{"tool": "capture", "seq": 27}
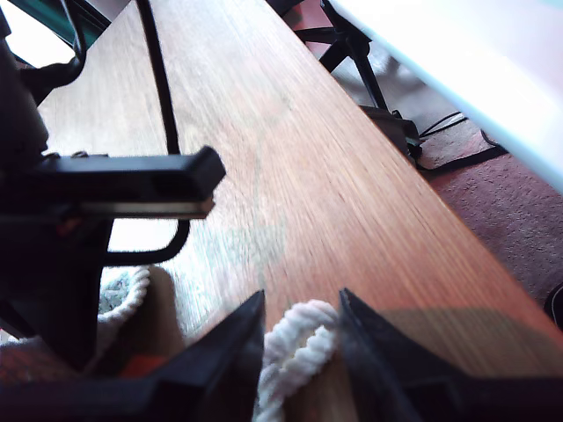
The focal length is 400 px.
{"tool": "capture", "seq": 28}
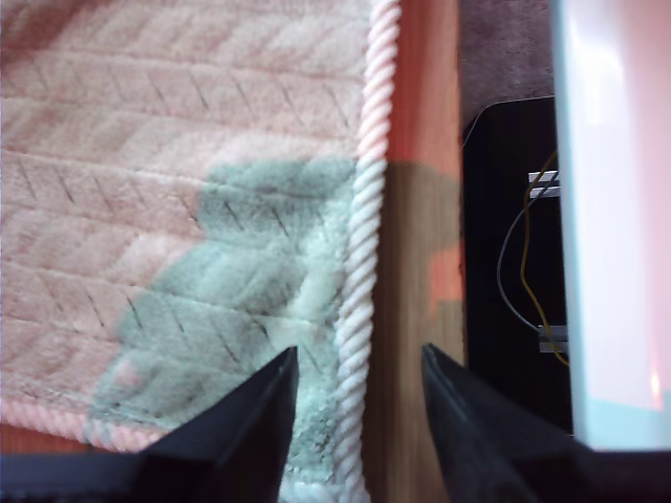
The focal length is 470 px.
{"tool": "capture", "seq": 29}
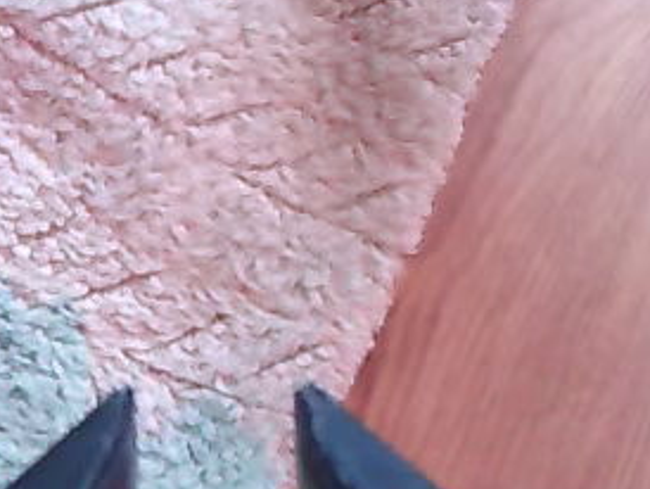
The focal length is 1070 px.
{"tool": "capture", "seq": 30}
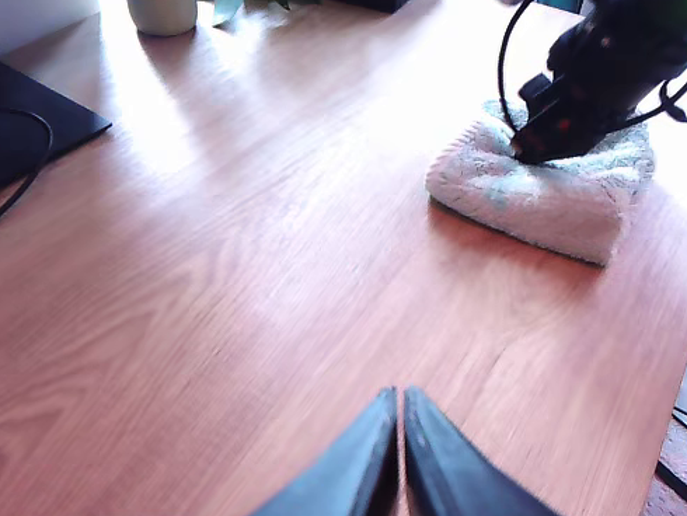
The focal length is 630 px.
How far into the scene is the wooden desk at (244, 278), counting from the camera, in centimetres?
39.6 centimetres
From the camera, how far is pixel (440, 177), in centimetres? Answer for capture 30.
43.6 centimetres
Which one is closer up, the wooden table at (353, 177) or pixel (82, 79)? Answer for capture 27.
the wooden table at (353, 177)
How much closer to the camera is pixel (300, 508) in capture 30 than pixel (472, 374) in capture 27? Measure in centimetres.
2.9 centimetres
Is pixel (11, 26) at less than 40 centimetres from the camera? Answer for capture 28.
yes
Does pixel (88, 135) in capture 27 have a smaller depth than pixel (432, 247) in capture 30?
yes
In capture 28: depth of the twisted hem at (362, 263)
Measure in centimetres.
15.7 centimetres
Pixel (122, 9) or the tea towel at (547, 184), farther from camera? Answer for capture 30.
pixel (122, 9)
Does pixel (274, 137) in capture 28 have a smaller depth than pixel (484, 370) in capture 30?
yes
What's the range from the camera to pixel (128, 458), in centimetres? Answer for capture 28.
5.8 centimetres
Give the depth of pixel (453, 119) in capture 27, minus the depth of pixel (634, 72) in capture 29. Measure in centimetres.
71.8 centimetres
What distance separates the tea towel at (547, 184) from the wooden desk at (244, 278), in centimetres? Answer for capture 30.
20.5 centimetres
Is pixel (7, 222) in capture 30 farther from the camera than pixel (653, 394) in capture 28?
yes
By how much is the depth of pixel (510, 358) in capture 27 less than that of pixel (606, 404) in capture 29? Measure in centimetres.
15.0 centimetres
